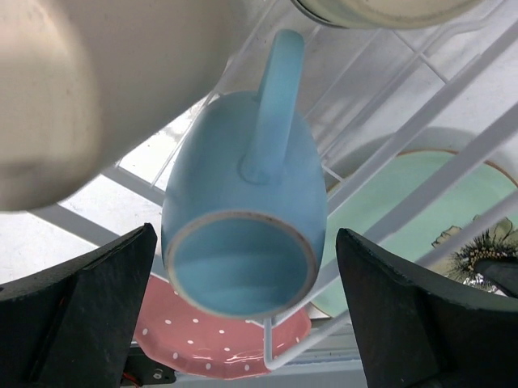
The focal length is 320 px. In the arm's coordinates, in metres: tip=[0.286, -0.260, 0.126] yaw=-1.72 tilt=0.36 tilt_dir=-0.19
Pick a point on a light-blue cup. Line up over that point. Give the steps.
Light-blue cup: at (245, 212)
Going straight down, the gripper lands at: (245, 233)
Gap right in the image ≈ 0.001 m
Gap up in the image ≈ 0.034 m
Image right, in the arm's axes = (cos(yaw), sin(yaw)) = (cos(-1.72), sin(-1.72)) = (-0.149, -0.989)
Image up, in the arm's axes = (-sin(yaw), cos(yaw)) = (0.989, -0.149)
Move = gap right × image right + gap up × image up = 0.001 × (-0.149, -0.989) + 0.034 × (0.989, -0.149) = (0.033, -0.006) m
New position = tip + move = (0.286, -0.260) + (0.033, -0.006) = (0.319, -0.266) m
Distance to move = √(0.033² + (-0.006)²) = 0.034 m
Already lined up (within 0.02 m)? 0.034 ≥ 0.02, so no
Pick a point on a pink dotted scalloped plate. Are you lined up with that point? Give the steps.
Pink dotted scalloped plate: at (184, 339)
Going straight down, the gripper lands at: (245, 233)
Gap right in the image ≈ -0.079 m
Gap up in the image ≈ -0.236 m
Image right, in the arm's axes = (cos(yaw), sin(yaw)) = (cos(-1.72), sin(-1.72)) = (-0.149, -0.989)
Image up, in the arm's axes = (-sin(yaw), cos(yaw)) = (0.989, -0.149)
Move = gap right × image right + gap up × image up = -0.079 × (-0.149, -0.989) + (-0.236) × (0.989, -0.149) = (-0.222, 0.113) m
New position = tip + move = (0.286, -0.260) + (-0.222, 0.113) = (0.064, -0.147) m
Distance to move = √((-0.222)² + 0.113²) = 0.249 m
Lined up (within 0.02 m)? 0.249 ≥ 0.02, so no
